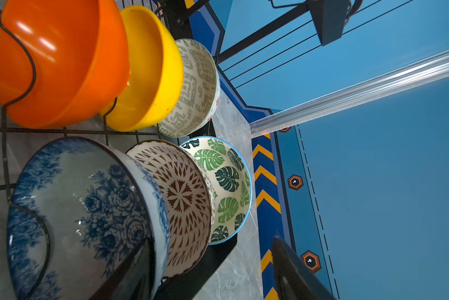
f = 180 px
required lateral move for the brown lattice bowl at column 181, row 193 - Left.
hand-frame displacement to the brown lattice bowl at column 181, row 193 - Left: 4 cm, down: 5 cm, forward: 10 cm.
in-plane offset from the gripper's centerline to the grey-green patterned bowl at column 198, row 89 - Left: 3 cm, up: 3 cm.
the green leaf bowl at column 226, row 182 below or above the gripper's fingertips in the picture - Above.
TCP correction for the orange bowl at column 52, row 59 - Left: 14 cm, up: 8 cm.
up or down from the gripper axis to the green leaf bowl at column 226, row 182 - Down.
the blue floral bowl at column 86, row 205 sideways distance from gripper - Left: 10 cm.
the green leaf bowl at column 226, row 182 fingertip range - 17 cm.
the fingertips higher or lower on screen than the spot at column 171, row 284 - Higher.
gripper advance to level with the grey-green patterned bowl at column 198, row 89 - 22 cm.
